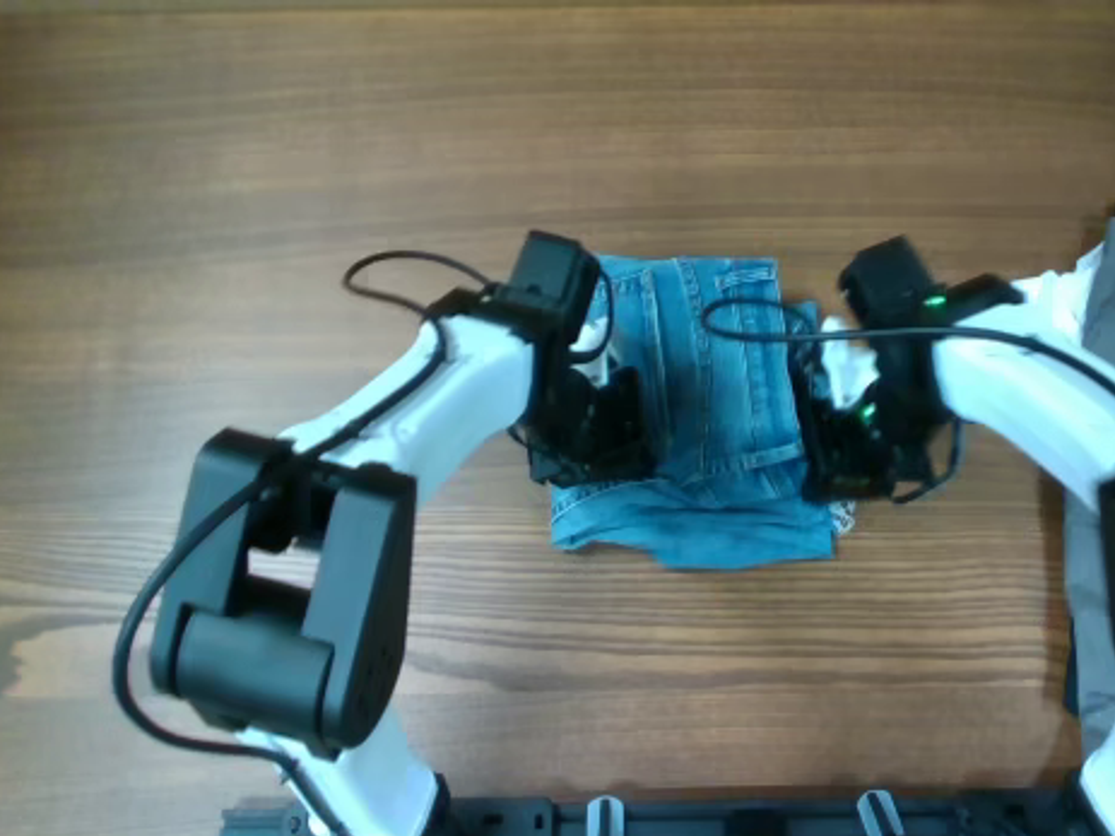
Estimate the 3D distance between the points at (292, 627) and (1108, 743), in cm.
45.3
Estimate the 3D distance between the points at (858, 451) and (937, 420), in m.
0.071
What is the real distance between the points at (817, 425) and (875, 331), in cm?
8.5
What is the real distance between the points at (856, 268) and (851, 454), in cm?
13.4
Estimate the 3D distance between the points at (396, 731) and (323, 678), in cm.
15.5
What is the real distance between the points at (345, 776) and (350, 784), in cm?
1.2
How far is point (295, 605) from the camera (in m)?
0.483
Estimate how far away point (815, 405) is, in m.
0.809
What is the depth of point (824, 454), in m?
0.789
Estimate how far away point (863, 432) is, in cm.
78.3
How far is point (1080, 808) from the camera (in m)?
0.706
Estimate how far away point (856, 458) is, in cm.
79.8
